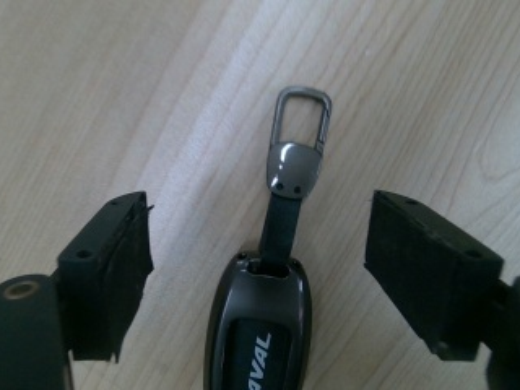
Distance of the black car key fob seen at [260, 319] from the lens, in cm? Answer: That's 13.3 centimetres.
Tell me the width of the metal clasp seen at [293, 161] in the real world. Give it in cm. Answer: I'd say 2.1 centimetres.
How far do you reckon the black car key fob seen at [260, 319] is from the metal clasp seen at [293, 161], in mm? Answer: About 61 millimetres, straight-line.
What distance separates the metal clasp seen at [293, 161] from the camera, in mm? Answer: The camera is 136 millimetres from the metal clasp seen at [293, 161].
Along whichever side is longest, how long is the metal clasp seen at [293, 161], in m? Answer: Around 0.043 metres, longest side.
